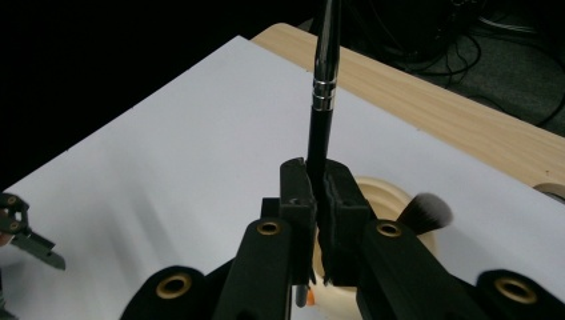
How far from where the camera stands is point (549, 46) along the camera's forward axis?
4.385 feet

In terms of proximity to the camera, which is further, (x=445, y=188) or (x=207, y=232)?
(x=207, y=232)

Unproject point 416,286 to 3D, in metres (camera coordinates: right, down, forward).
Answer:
(0.025, 0.023, 0.054)

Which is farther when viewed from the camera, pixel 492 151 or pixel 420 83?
pixel 420 83

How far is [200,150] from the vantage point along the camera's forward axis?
1.379 feet

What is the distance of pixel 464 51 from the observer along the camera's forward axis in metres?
1.451

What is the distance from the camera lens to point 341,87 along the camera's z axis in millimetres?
461

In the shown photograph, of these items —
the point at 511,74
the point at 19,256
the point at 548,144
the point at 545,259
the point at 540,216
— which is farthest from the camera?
the point at 511,74

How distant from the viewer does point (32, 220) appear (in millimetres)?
418

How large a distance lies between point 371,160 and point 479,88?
1287 millimetres

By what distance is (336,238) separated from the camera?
0.078 m

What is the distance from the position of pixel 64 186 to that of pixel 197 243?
0.268 meters

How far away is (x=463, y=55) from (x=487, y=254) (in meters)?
1.512

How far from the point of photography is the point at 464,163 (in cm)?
31.3

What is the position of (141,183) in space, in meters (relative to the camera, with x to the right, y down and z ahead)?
(-0.199, 0.033, 0.410)

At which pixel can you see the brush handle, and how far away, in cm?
(324, 86), 8.3 cm

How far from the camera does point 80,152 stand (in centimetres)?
48.2

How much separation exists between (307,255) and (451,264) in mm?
239
